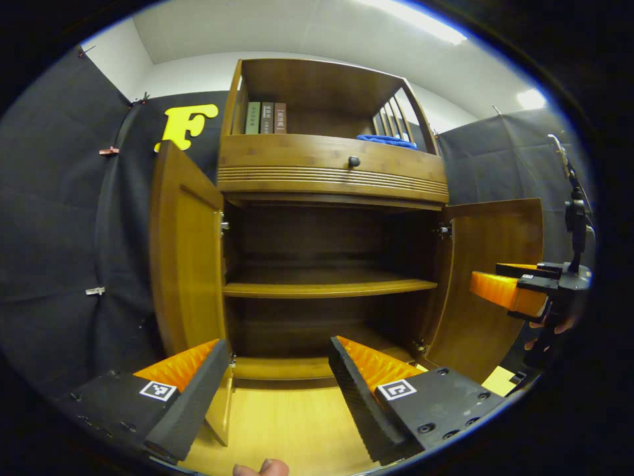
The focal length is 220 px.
Input: I want to know how far pixel (176, 377) is from the camera. Roughly is fine. Reply in plain English.
Output: About 68 millimeters from the camera.
Input: What's the spatial distance between the blue cloth at (387, 139) and the empty inner shelf at (325, 287)? Roughly is fine. Reply in plain English.
Output: Looks like 506 millimeters.
Input: What is the distance between the camera and the wooden shoe cabinet at (331, 179)? Roughly is fine. Reply in plain English.
Output: Approximately 438 millimeters.
Input: What is the distance between the camera and the blue cloth at (387, 139)? Roughly is fine. Reply in plain English.
Output: 549 millimeters from the camera.
Input: Which one is closer up, pixel (269, 357) or the dark knob at (354, 162)? Reply in plain English.
Output: That would be the dark knob at (354, 162).
Input: Which one is more in the foreground, the empty inner shelf at (325, 287) or pixel (284, 268)? Reply in plain English.
Output: The empty inner shelf at (325, 287), by the look of it.
